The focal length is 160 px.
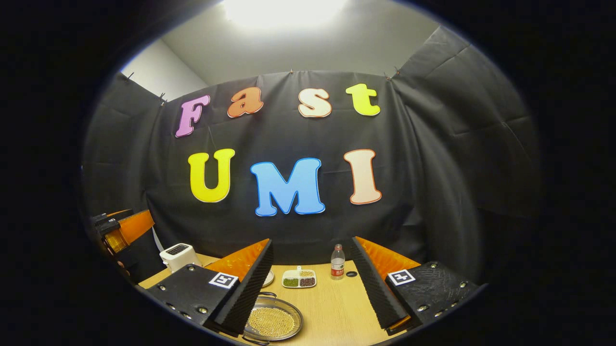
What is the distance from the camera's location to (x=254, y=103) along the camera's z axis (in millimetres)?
815

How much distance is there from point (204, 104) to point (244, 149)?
550mm

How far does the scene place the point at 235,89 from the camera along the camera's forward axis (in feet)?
2.709

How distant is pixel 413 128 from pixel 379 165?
39.4cm

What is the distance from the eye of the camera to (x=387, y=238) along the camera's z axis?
732 millimetres

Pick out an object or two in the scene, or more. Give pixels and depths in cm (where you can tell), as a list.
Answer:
- pot [273, 319]
- white toaster [179, 255]
- table [337, 307]
- dish [299, 278]: 57.3 cm
- bottle [338, 262]: 55.9 cm

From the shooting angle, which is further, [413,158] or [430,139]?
[413,158]

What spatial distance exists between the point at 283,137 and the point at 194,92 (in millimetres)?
896

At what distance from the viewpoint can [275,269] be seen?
672mm

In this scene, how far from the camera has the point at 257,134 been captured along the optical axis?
2.600 ft

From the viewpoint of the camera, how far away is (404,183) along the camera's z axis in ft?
2.546

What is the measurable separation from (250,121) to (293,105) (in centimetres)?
27.3

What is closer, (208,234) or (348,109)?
(208,234)

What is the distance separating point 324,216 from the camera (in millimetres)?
749

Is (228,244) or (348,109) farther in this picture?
(348,109)

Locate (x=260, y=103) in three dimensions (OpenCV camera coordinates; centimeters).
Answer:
(-30.1, -51.2, 81.4)

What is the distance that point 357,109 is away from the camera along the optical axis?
853 millimetres

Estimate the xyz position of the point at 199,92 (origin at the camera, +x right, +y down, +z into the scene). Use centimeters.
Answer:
(-83.1, -72.0, 77.5)
